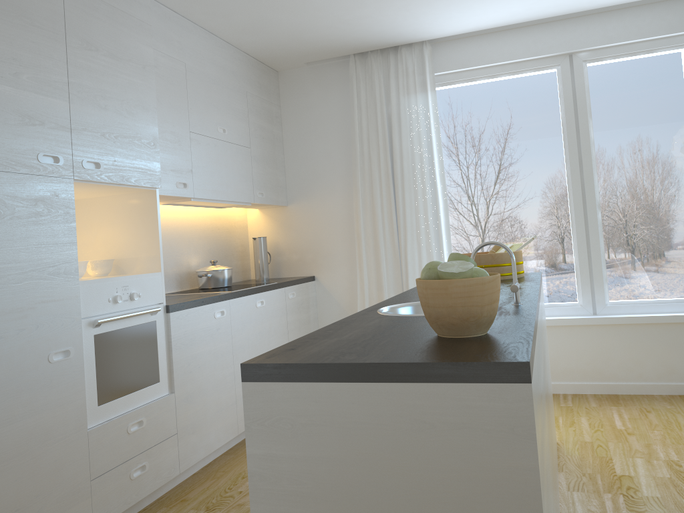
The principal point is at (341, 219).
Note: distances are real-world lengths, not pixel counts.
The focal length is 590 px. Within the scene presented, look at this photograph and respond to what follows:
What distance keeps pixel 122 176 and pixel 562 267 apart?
3147mm

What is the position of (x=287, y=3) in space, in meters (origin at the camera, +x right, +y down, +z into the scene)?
(-0.34, -1.34, 3.65)

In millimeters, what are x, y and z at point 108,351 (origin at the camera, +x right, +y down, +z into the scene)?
(-1031, 585, 2611)

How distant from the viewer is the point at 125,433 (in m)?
2.64

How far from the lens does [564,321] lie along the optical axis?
4221 mm

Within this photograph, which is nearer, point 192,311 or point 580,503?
point 580,503

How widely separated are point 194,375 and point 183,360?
0.13 meters

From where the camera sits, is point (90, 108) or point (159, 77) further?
point (159, 77)

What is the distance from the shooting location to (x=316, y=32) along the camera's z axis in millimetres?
4190

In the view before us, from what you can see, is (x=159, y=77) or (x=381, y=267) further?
(x=381, y=267)

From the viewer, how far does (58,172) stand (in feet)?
7.88

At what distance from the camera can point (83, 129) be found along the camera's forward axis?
2553 millimetres

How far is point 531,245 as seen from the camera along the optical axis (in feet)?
14.6

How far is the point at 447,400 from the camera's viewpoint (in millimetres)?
1134

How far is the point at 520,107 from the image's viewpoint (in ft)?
14.7

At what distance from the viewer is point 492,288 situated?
138 centimetres

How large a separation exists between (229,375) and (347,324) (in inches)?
77.0

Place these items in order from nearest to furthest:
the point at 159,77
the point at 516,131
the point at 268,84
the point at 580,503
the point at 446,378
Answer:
the point at 446,378
the point at 580,503
the point at 159,77
the point at 516,131
the point at 268,84

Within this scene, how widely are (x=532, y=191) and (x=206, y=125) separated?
2.42m

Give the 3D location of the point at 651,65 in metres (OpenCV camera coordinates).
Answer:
(2.20, -1.09, 4.19)

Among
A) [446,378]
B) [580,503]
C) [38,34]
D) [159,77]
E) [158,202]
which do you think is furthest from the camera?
[159,77]

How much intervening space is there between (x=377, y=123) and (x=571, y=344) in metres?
2.20

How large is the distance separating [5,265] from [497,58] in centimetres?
360
